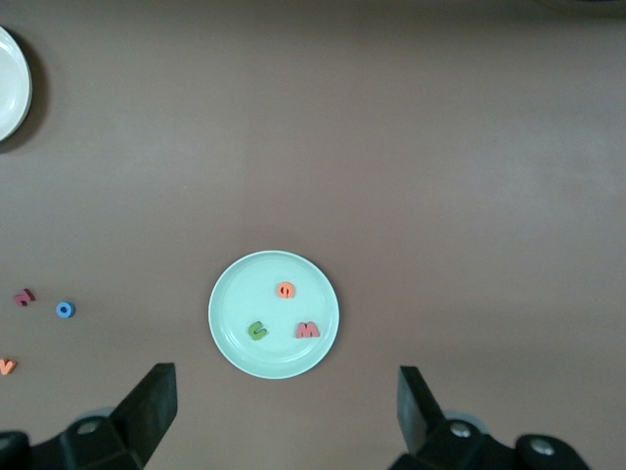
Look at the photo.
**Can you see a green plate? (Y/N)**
Y

